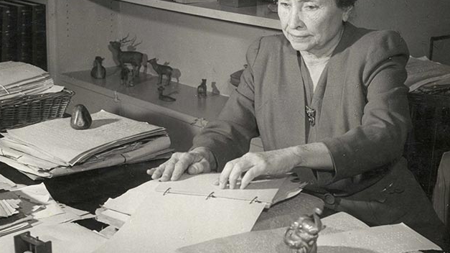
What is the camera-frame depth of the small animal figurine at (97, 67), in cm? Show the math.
Edge pixels: (98, 55), (98, 79)
True size across the view ≈ 11.7 cm
Size in pixels = 79 − 55 = 24 px
Focal length ≈ 640 px
Distance from the camera = focal length × true size ÷ size in pixels = 640 × 11.7 ÷ 24 = 312.0 cm
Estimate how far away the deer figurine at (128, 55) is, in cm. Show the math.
Edge pixels: (108, 47), (147, 67)
True size across the view ≈ 21.0 cm
Size in pixels = √((147 − 108)² + (67 − 47)²) = 44 px
Distance from the camera = focal length × true size ÷ size in pixels = 640 × 21.0 ÷ 44 = 305.5 cm
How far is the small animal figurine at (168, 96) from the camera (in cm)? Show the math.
Edge pixels: (158, 85), (174, 101)
True size across the view ≈ 9.8 cm
Size in pixels = √((174 − 158)² + (101 − 85)²) = 23 px
Distance from the camera = focal length × true size ÷ size in pixels = 640 × 9.8 ÷ 23 = 272.7 cm
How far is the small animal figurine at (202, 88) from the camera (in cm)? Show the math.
Edge pixels: (202, 78), (202, 97)
True size across the view ≈ 8.4 cm
Size in pixels = 97 − 78 = 19 px
Distance from the camera = focal length × true size ÷ size in pixels = 640 × 8.4 ÷ 19 = 282.9 cm
